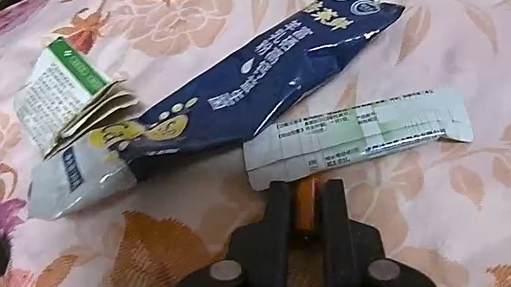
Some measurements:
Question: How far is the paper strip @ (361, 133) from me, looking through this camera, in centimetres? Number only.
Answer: 12.8

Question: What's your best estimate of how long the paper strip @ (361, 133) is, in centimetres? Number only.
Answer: 7.9

